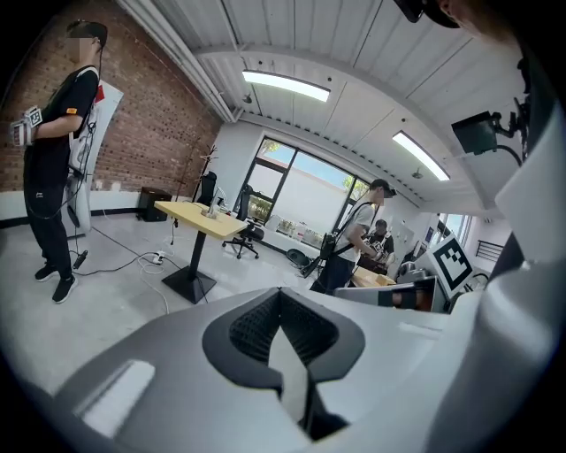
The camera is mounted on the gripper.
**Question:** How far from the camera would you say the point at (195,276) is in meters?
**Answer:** 1.15 meters.

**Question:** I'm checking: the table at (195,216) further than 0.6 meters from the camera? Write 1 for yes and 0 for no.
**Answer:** 1

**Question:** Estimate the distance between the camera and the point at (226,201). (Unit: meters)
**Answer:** 3.18 meters.

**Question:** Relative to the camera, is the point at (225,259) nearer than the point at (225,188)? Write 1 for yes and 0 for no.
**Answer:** 1

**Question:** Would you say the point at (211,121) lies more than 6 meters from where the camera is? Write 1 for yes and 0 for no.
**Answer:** 0

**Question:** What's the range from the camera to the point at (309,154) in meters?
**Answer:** 3.27 meters.

